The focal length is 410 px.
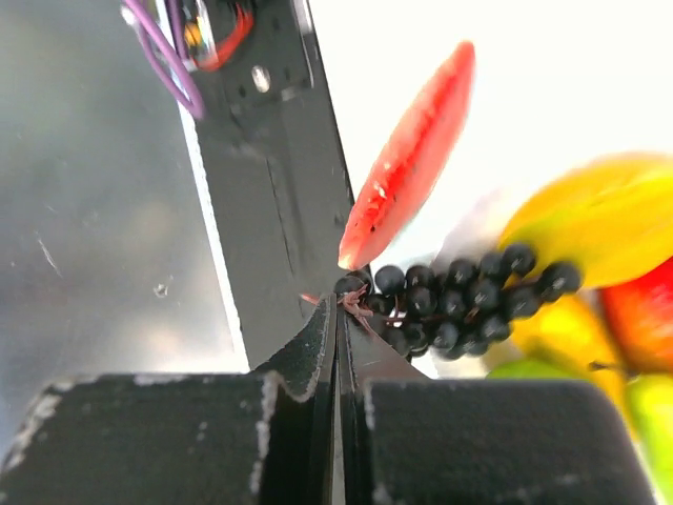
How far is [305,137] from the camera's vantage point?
0.320 m

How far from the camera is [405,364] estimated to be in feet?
0.281

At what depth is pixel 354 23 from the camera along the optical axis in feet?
1.006

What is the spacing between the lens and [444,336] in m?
0.218

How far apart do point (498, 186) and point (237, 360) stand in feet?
0.810

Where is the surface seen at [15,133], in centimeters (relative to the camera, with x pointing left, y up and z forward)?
(31.7, 11.8, 39.5)

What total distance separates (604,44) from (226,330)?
0.346 metres

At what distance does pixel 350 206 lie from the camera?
0.315 m

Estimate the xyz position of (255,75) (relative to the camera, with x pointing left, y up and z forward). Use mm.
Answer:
(68, 142, 324)

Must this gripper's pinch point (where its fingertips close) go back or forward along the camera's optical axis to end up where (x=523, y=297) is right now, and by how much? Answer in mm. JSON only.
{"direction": "forward", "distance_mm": 63}

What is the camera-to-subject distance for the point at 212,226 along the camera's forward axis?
346 mm

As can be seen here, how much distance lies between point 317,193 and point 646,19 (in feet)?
0.794

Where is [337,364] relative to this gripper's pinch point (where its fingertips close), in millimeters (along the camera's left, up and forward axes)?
(0, -7, -62)

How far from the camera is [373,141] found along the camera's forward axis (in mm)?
309

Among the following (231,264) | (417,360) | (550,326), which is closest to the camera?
(550,326)

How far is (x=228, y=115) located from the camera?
335mm

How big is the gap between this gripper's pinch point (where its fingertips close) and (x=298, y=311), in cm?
18.7

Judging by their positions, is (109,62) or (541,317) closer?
(541,317)

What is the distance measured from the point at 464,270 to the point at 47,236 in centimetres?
39.0

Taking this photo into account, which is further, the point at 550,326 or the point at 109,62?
the point at 109,62

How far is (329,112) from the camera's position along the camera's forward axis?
31.5 centimetres

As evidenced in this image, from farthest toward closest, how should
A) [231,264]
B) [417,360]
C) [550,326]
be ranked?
[231,264]
[417,360]
[550,326]

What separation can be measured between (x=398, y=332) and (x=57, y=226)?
14.01 inches

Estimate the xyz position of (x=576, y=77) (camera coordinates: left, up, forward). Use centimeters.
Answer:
(-15.6, 11.8, 26.9)

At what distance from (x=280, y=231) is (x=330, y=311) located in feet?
0.712

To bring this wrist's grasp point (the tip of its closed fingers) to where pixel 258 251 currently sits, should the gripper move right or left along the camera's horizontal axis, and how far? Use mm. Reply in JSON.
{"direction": "left", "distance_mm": 67}
